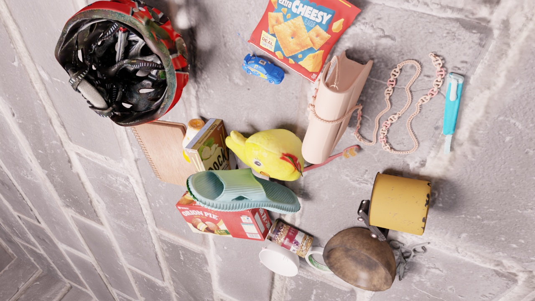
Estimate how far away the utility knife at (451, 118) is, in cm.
58.0
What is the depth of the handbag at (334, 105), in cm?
58.0
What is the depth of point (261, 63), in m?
0.626
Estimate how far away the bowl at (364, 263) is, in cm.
86.4
